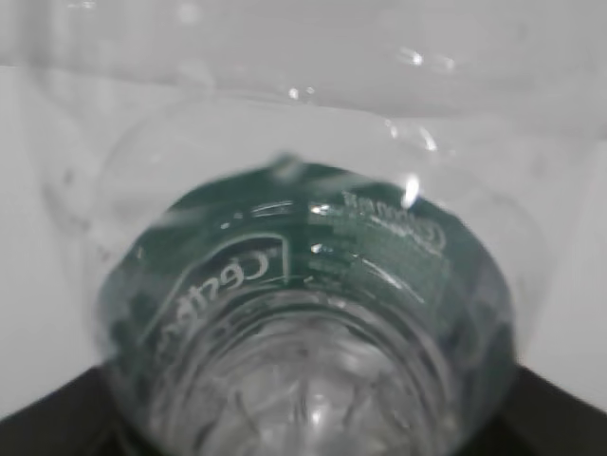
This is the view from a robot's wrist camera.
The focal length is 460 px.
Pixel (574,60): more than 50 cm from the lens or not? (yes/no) no
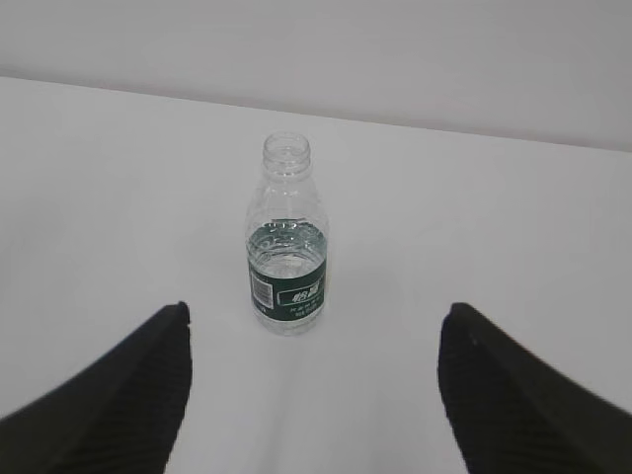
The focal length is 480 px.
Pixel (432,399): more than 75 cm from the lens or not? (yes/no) no
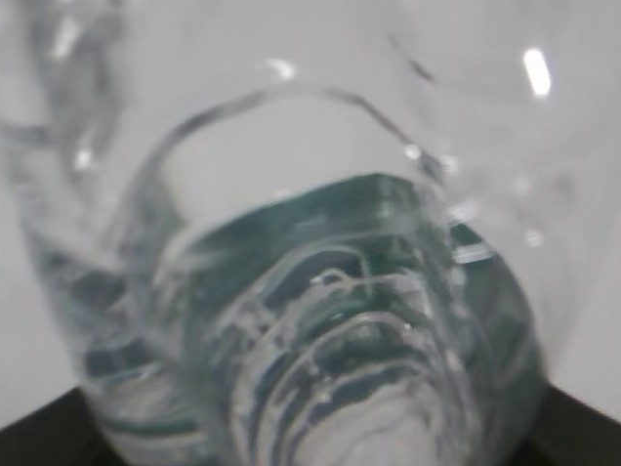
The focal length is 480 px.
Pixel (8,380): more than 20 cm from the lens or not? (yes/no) yes
